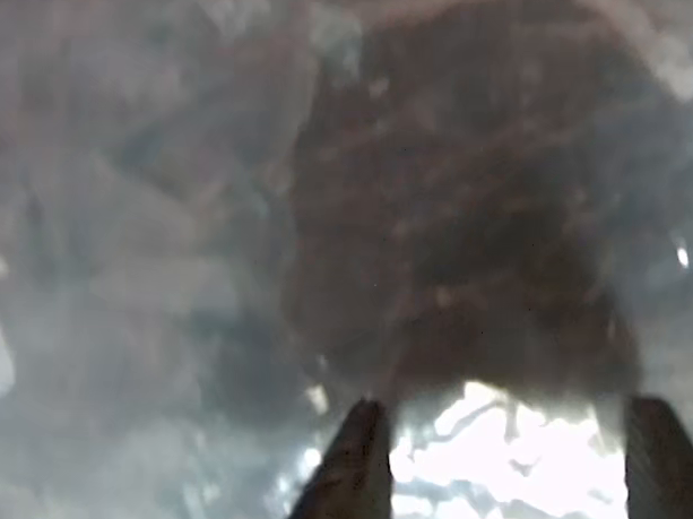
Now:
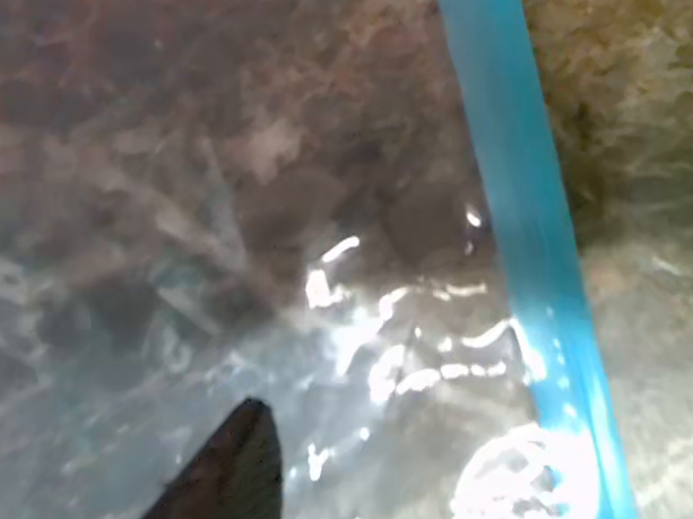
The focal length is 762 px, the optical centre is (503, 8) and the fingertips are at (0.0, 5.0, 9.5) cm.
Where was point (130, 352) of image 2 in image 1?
[478, 100]
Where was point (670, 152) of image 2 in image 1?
out of view
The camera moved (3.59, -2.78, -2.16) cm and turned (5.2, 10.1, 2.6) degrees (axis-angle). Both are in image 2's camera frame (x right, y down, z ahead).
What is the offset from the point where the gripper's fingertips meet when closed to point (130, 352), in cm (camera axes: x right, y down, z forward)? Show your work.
Same point in image 1: (478, 100)
Lens distortion: small
With the camera's turn undone = (478, 100) rotated by (-5.2, -10.1, -2.6) degrees = (346, 178)
Disparity in x = 346 - 130 = 216 px
Pixels from centre = 346 - 503 = -157 px
Depth = (focal length * move right - pixels from centre * move ahead) / disparity = (762 * 3.59 - (-157) * (-2.16)) / 216 = (2735.58 - 339.12) / 216 = 2396.46 / 216 = 11.1 cm
Right of the camera: about -5.4 cm
Down from the camera: about 4.7 cm
From the fingertips = (right, down, depth) - fingertips = (-5.4, 4.7, 11.1) - (0.0, 5.0, 9.5) = (-5.4, -0.3, 1.6) cm
Is that point where the fingertips would close? no
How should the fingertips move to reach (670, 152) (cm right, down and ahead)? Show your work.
Same point in image 1: out of view, so can't triangulate
Depth: about 11.9 cm
Right of the camera = (x - centre x) * depth / focal length = (670 - 503) * 11.9 / 762 = 2.6 cm
Down from the camera = (y - centre y) * depth / focal length = (152 - 8) * 11.9 / 762 = 2.2 cm
From the fingertips = (right, down, depth) - fingertips = (2.6, 2.2, 11.9) - (0.0, 5.0, 9.5) = (2.6, -2.8, 2.4) cm
Is that point where the fingertips would close? no
